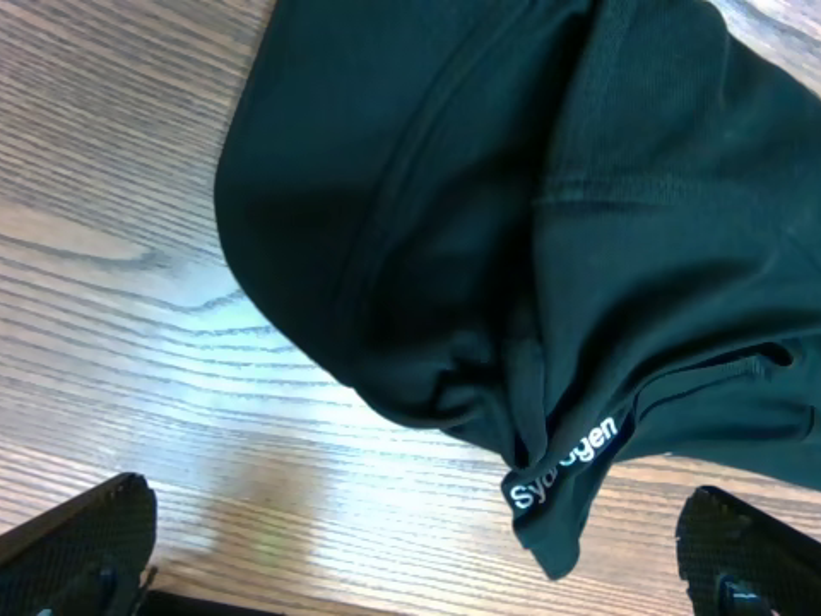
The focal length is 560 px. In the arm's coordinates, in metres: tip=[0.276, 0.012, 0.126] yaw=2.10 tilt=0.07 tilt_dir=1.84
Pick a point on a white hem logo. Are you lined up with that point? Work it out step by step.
White hem logo: pixel (531, 495)
Spot straight below the gripper: (396, 244)
Error right in the image ≈ 0.049 m
Error up in the image ≈ -0.085 m
Image right, in the arm's axes = (cos(yaw), sin(yaw)) = (cos(2.10), sin(2.10)) = (-0.505, 0.863)
Image up, in the arm's axes = (-sin(yaw), cos(yaw)) = (-0.863, -0.505)
Move = error right × image right + error up × image up = 0.049 × (-0.505, 0.863) + (-0.085) × (-0.863, -0.505) = (0.049, 0.085) m
Target = tip + move = (0.276, 0.012) + (0.049, 0.085) = (0.325, 0.097) m
Distance to move = √(0.049² + 0.085²) = 0.098 m
Lined up (within 0.02 m)? 0.098 ≥ 0.02, so no
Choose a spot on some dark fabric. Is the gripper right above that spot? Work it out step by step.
Dark fabric: pixel (568, 230)
Spot straight below the gripper: (396, 244)
Error right in the image ≈ 0.056 m
Error up in the image ≈ 0.013 m
Image right, in the arm's axes = (cos(yaw), sin(yaw)) = (cos(2.10), sin(2.10)) = (-0.505, 0.863)
Image up, in the arm's axes = (-sin(yaw), cos(yaw)) = (-0.863, -0.505)
Move = error right × image right + error up × image up = 0.056 × (-0.505, 0.863) + 0.013 × (-0.863, -0.505) = (-0.039, 0.042) m
Target = tip + move = (0.276, 0.012) + (-0.039, 0.042) = (0.237, 0.054) m
Distance to move = √((-0.039)² + 0.042²) = 0.057 m
Lined up (within 0.02 m)? 0.057 ≥ 0.02, so no
